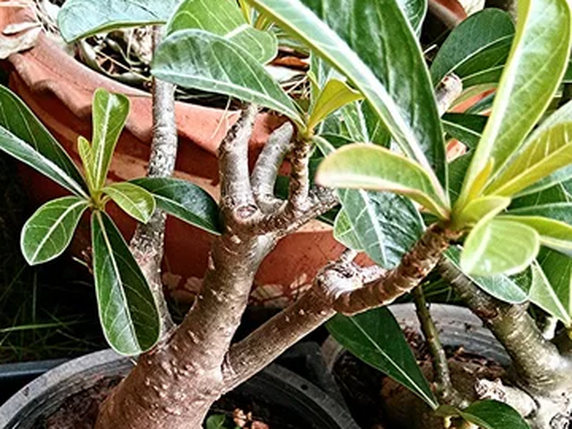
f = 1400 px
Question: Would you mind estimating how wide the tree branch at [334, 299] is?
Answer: 1.7 centimeters

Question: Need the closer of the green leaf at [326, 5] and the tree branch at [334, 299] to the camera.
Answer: The green leaf

